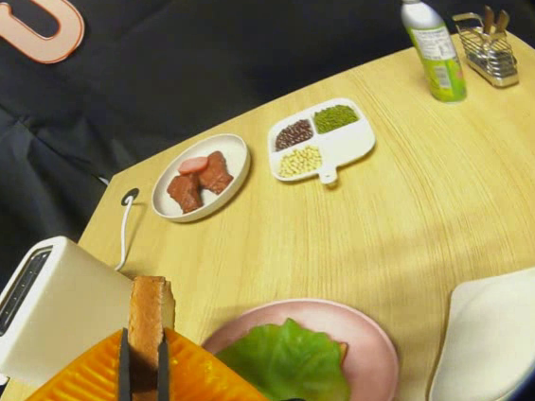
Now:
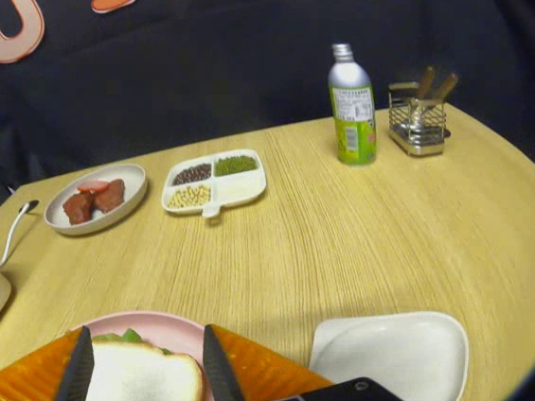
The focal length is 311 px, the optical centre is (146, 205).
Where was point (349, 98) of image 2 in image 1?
[431, 38]
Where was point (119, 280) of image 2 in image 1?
[252, 263]
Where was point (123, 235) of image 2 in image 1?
[241, 214]
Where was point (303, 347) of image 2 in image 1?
[440, 316]
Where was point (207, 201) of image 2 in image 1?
[320, 164]
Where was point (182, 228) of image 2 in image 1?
[300, 197]
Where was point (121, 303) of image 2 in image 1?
[258, 288]
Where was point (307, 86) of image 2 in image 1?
[375, 21]
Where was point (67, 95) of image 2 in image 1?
[133, 77]
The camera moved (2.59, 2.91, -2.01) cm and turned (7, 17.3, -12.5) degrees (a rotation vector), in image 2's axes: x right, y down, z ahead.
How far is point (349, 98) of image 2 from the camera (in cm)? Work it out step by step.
Same point in image 1: (431, 38)
Lens distortion: too large to triangulate
Estimated depth ≈ 31.4 cm
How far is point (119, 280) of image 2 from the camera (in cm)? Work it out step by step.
Same point in image 1: (252, 263)
Lens distortion: too large to triangulate
Estimated depth ≈ 36.4 cm
